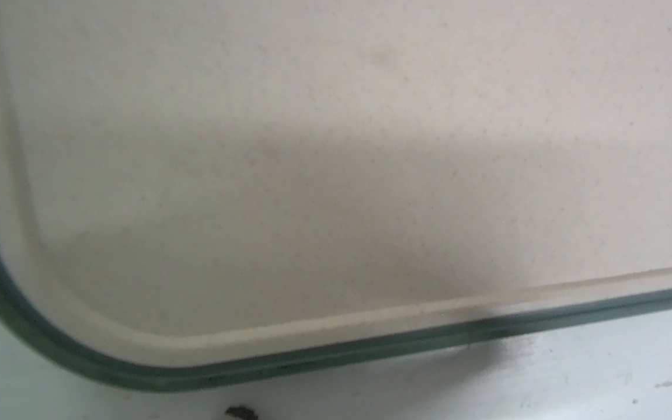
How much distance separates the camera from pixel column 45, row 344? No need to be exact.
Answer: 96 millimetres
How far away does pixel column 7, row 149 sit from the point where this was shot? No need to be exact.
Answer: 92 millimetres
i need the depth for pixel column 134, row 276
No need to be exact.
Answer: 96 millimetres
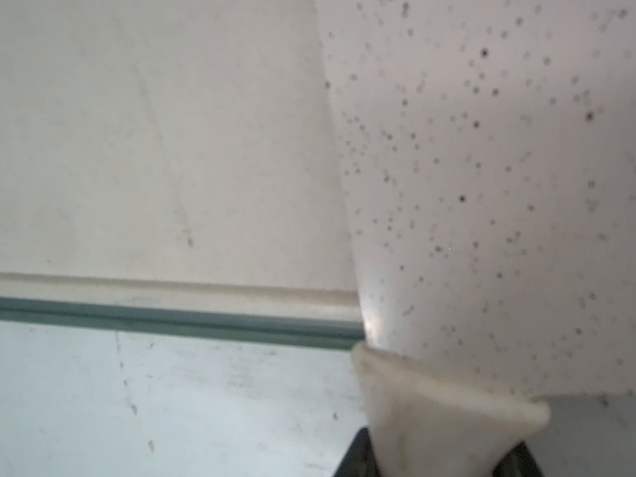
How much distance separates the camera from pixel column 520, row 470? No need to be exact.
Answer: 74 millimetres
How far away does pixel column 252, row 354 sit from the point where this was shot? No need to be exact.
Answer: 112 millimetres
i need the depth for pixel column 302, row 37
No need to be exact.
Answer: 80 millimetres
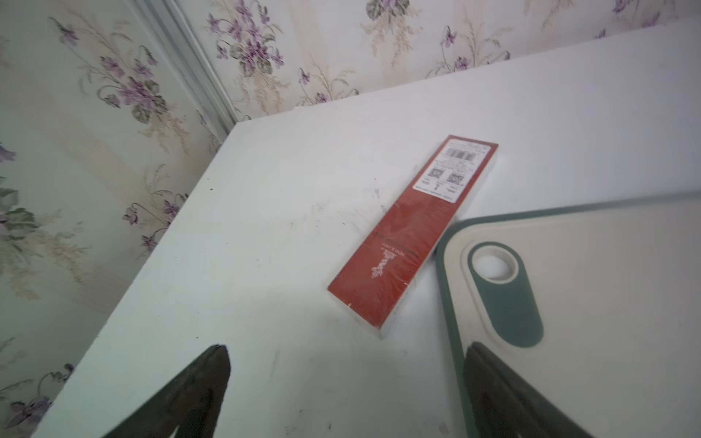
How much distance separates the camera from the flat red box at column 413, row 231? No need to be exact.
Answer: 204 millimetres
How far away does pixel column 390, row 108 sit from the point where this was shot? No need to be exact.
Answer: 368 millimetres
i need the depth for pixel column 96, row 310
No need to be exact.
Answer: 275 millimetres
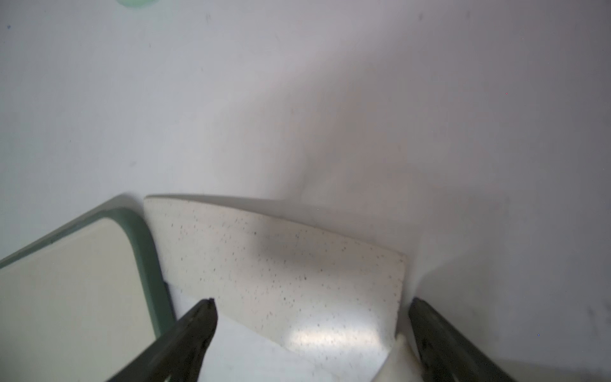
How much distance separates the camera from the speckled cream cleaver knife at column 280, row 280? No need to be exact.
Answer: 120 millimetres
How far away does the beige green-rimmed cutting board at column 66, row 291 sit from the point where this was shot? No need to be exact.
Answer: 203 millimetres
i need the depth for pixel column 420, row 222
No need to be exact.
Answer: 94 millimetres
